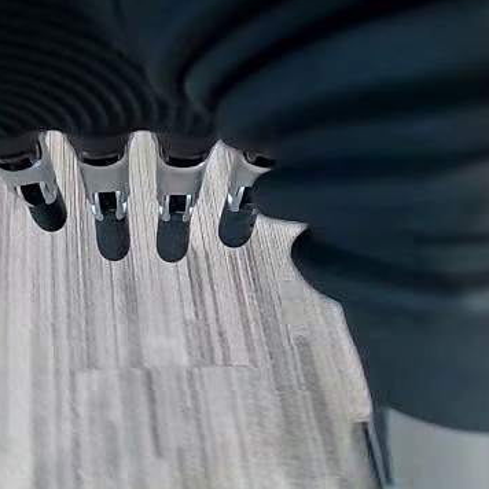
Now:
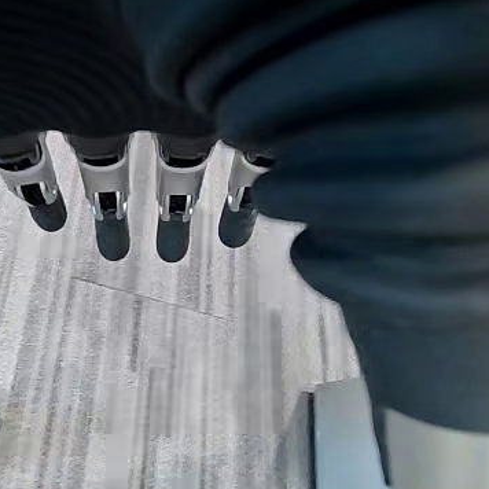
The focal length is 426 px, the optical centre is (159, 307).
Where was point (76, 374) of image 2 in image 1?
[98, 480]
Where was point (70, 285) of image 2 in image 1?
[71, 379]
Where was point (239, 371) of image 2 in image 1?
[278, 422]
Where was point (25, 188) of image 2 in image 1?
on the gripper
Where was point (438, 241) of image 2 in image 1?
on the gripper
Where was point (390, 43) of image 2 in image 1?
on the gripper
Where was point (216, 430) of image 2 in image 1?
out of view
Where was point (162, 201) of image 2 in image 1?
on the gripper
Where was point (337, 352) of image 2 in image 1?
hidden
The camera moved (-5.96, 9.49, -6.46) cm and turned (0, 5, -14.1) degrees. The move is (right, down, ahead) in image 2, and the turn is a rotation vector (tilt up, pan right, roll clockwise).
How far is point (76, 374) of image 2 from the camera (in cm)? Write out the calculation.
Match in image 1: (98, 480)
Lens distortion: small
Corrected for the turn = (98, 480) rotated by (0, -5, 14.1) degrees = (18, 459)
Shift in y = 459 - 374 = 85 px
Pixels from centre = 459 - 307 = 152 px
Depth = (focal length * move down - pixels from centre * move ahead) / shift = (426 * 9.49 - 152 * (-6.46)) / 85 = (4042.74 - (-981.92)) / 85 = 5024.66 / 85 = 59.1 cm
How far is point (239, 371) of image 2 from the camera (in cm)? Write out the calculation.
Match in image 1: (278, 422)
Lens distortion: small
Corrected for the turn = (278, 422) rotated by (0, -5, 14.1) degrees = (208, 441)
Shift in y = 441 - 371 = 70 px
Pixels from centre = 441 - 307 = 134 px
Depth = (focal length * move down - pixels from centre * move ahead) / shift = (426 * 9.49 - 134 * (-6.46)) / 70 = (4042.74 - (-865.64)) / 70 = 4908.38 / 70 = 70.1 cm
